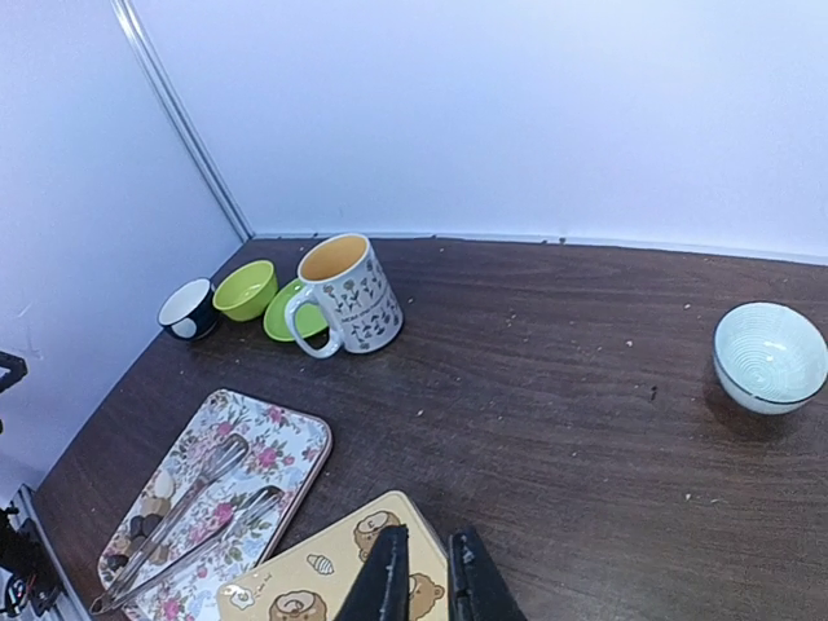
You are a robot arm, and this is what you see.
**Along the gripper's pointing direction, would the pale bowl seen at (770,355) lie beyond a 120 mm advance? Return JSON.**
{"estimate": true}

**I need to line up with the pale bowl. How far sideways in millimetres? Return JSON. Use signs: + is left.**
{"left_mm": -319}

